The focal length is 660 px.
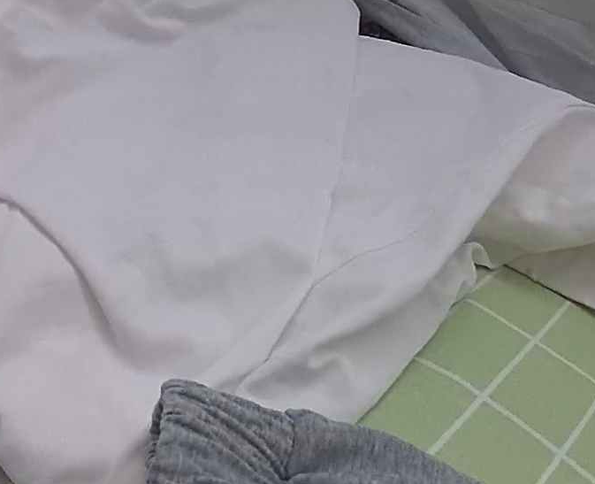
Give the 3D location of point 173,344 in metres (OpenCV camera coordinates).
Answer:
(-0.046, 0.038, 0.242)

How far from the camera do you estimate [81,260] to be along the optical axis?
24.9 centimetres

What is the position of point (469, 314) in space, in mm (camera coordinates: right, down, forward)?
(78, 31, 292)

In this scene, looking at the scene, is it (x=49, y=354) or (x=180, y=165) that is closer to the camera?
(x=49, y=354)

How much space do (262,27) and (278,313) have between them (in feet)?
0.71

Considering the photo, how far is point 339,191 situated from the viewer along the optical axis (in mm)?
309

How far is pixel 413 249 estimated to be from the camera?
0.27 metres

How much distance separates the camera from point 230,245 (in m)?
0.27

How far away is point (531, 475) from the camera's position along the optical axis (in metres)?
0.23

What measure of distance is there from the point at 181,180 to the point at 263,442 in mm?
142

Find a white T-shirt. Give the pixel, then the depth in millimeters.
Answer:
(111, 196), 279 millimeters

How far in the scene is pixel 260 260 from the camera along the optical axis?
267 mm

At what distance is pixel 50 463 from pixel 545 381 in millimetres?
200

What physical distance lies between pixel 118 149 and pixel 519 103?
8.11 inches

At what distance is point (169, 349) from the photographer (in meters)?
0.24

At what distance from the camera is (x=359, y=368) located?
243 mm

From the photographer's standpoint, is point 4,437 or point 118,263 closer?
point 4,437

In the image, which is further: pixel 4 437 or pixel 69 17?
pixel 69 17
